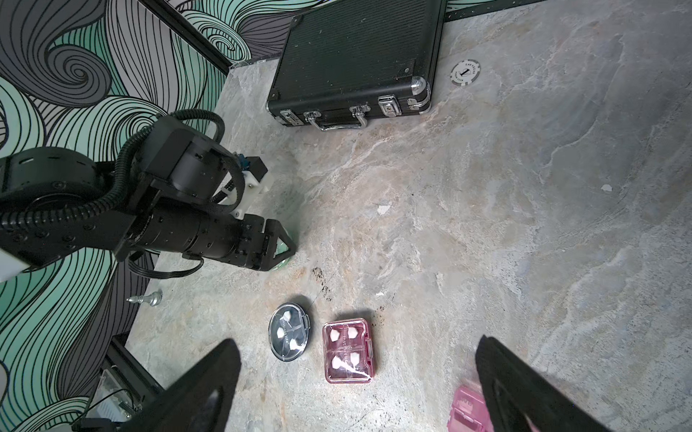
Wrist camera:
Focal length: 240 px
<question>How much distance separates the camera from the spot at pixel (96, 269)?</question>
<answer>approx. 55.3 centimetres</answer>
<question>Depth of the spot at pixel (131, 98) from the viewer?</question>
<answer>approx. 56.2 centimetres</answer>
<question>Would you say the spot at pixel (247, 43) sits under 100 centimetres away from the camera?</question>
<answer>yes</answer>
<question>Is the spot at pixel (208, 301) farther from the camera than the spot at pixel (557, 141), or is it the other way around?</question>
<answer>the spot at pixel (208, 301)</answer>
